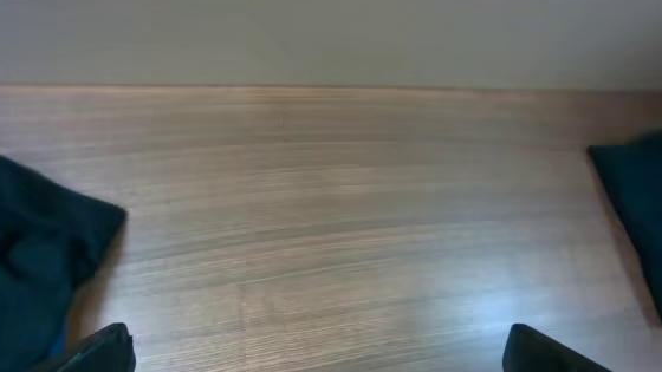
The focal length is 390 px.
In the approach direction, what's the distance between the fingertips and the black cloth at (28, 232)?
24.7 cm forward.

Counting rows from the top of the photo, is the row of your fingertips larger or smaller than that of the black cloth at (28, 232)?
The row number is larger for the fingertips.

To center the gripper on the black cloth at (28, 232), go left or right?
Left, judging by the image.

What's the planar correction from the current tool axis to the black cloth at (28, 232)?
Go 28.3 cm left and 11.0 cm down.

